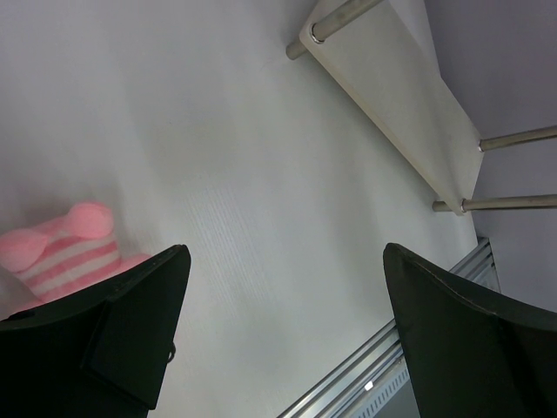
the pink striped plush at (x=61, y=252) separation from fingertips - 257 mm
